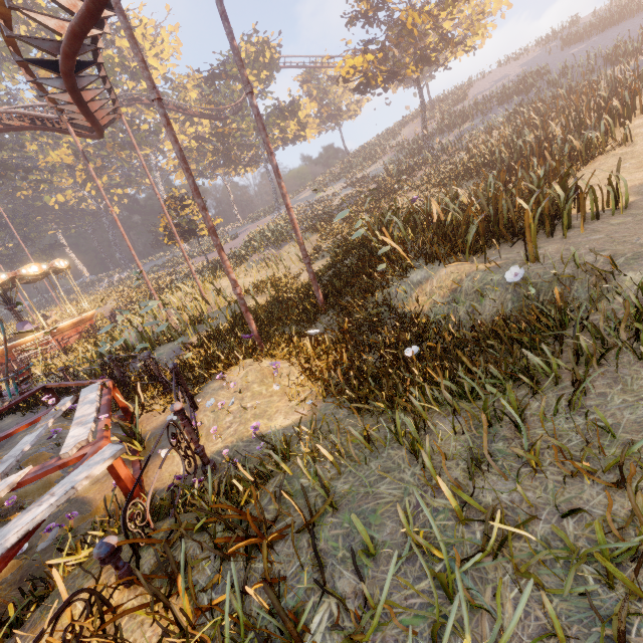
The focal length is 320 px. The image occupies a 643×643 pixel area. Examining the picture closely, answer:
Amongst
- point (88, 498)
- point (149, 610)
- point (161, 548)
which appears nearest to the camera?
point (149, 610)

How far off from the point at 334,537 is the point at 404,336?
3889 millimetres

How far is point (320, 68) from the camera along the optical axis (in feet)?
163

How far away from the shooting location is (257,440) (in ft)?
16.8

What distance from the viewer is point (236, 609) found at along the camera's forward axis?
1.74 m

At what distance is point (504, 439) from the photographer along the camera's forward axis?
2340 millimetres

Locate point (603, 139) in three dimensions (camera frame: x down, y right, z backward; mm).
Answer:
(-6000, 9272, -10578)

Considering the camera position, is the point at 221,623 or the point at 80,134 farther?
the point at 80,134

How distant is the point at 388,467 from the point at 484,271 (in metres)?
4.37

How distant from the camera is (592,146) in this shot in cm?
1190

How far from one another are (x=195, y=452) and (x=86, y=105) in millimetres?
13413

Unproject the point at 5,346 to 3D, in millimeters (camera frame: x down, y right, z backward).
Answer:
(381, -4895, -4980)

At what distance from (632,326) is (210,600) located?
3621 millimetres

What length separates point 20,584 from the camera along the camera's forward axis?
13.1ft

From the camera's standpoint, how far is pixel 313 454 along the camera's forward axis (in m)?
2.96

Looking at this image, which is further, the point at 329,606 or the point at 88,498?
the point at 88,498

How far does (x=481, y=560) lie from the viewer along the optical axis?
1.68 meters

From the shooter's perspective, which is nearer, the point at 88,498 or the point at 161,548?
the point at 161,548

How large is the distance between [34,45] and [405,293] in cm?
1189

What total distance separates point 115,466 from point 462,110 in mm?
41982

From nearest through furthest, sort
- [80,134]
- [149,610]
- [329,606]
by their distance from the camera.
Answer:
[329,606]
[149,610]
[80,134]

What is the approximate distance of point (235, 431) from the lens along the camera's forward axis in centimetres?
543

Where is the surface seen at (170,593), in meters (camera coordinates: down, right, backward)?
(1.84, -1.02, -2.17)
